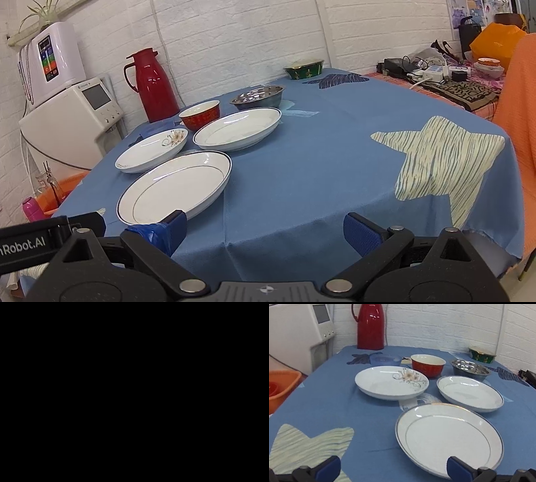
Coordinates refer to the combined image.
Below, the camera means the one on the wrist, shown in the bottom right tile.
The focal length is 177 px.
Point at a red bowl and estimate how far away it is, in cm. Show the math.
Location: (427, 365)
Opposite edges: (410, 358), (442, 371)
Apparent span = sqrt((442 - 410)^2 + (371 - 358)^2) = 35 px
Real span ≈ 10.1 cm
Depth = focal length * real span / apparent span = 177 * 10.1 / 35 = 51.1 cm
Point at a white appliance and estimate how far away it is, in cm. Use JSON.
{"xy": [289, 328], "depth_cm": 60.9}
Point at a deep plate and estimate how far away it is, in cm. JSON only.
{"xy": [470, 393], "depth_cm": 44.7}
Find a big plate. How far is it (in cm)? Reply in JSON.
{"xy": [448, 440], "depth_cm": 28.6}
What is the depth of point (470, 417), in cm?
32.2
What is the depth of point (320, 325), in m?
0.654
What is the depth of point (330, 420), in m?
0.320
